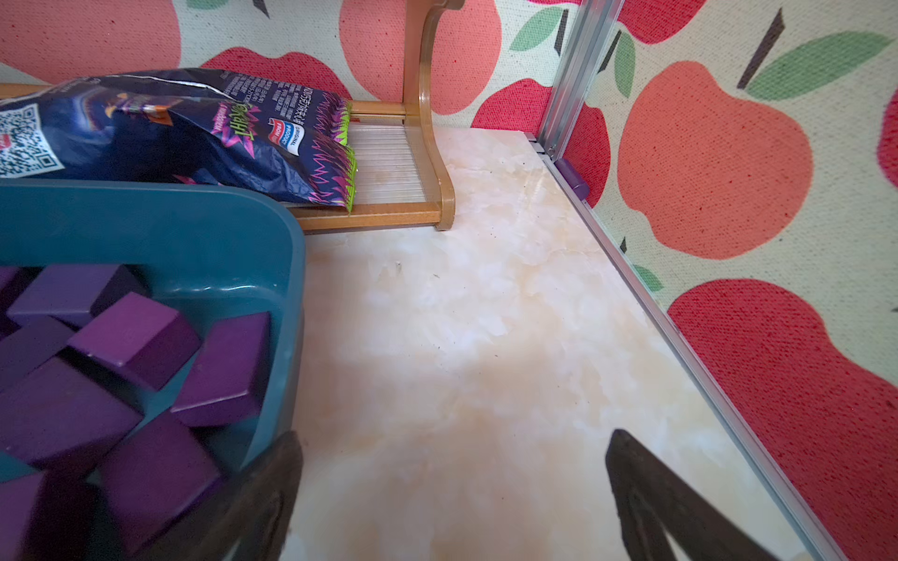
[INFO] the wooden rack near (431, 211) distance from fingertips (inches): 6.9
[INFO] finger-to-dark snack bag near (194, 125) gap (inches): 8.0
